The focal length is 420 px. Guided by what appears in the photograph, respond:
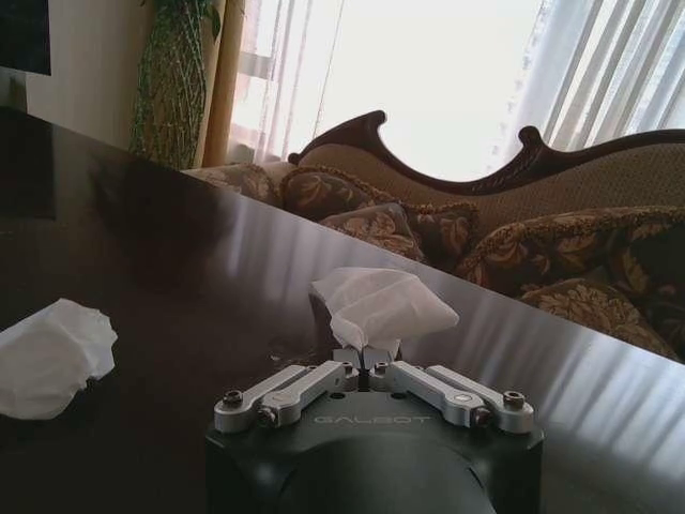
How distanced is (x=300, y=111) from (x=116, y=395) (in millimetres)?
2384

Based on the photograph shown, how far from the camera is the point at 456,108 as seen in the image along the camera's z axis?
2.04 metres

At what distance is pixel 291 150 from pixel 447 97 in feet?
3.03

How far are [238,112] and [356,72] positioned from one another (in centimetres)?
83.0

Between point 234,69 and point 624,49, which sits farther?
point 234,69

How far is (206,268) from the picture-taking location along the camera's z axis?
11.86 inches

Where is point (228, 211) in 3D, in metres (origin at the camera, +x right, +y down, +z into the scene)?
(-0.110, -0.048, 0.419)

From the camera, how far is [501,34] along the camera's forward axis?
1.88 meters

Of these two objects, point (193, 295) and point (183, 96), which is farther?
point (183, 96)

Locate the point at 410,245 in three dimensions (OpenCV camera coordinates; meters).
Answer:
(0.223, -0.042, 1.292)

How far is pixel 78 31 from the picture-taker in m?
2.17

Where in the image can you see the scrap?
[380, 303]

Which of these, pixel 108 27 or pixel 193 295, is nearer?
pixel 193 295

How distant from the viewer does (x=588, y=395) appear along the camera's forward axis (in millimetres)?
268

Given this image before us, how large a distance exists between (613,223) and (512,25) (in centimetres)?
117.3

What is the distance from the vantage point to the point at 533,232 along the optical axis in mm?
1260

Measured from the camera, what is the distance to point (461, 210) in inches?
55.25

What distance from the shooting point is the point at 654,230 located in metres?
1.12
